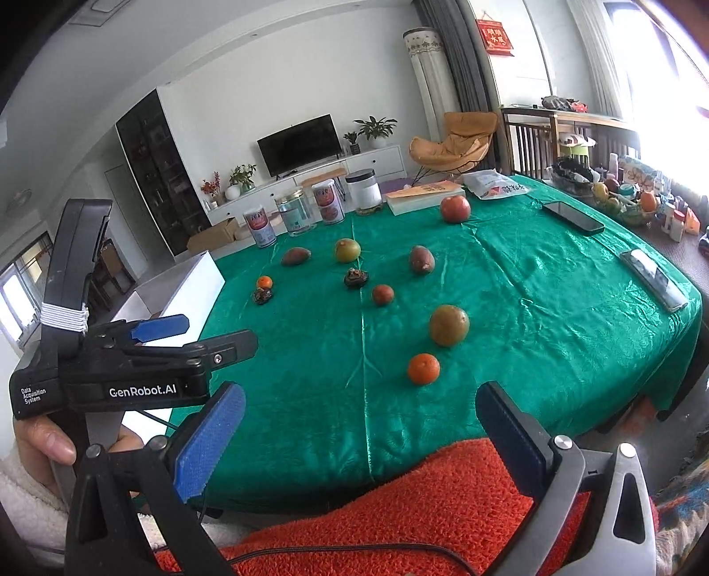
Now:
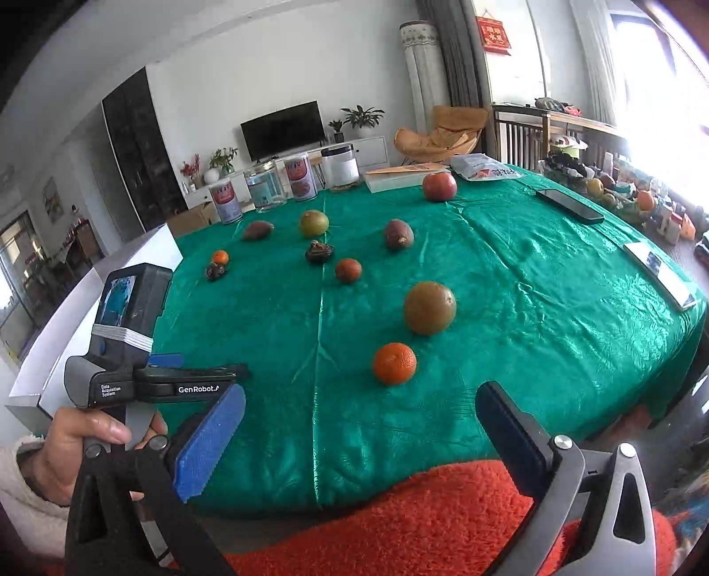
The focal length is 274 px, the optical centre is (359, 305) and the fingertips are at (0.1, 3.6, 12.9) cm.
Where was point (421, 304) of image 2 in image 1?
[442, 324]
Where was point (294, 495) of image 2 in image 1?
[353, 470]
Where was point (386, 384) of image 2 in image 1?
[418, 384]
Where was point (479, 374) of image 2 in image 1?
[486, 374]
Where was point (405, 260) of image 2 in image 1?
[428, 282]
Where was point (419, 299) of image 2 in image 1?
[440, 320]
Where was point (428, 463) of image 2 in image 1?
[450, 440]
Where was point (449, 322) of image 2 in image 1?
[464, 335]
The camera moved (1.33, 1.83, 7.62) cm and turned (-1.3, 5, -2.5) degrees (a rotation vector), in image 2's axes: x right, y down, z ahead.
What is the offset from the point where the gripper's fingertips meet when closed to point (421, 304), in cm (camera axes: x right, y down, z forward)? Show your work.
Match in image 1: (442, 324)
Lens distortion: too large to triangulate
Depth ≈ 23.3 cm
Right of the camera ≈ 5.4 cm
Down from the camera ≈ 0.0 cm
From the fingertips = (right, down, depth) − fingertips = (5.4, 0.0, 23.3) − (0.1, 3.6, 12.9) = (5.3, -3.6, 10.4) cm
Between the fingers? no
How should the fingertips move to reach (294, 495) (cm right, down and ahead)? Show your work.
Match in image 1: (353, 470)
Lens distortion: too large to triangulate
Depth ≈ 15.7 cm
Right of the camera ≈ -4.6 cm
Down from the camera ≈ 13.6 cm
From the fingertips = (right, down, depth) − fingertips = (-4.6, 13.6, 15.7) − (0.1, 3.6, 12.9) = (-4.7, 10.0, 2.8) cm
Between the fingers? no
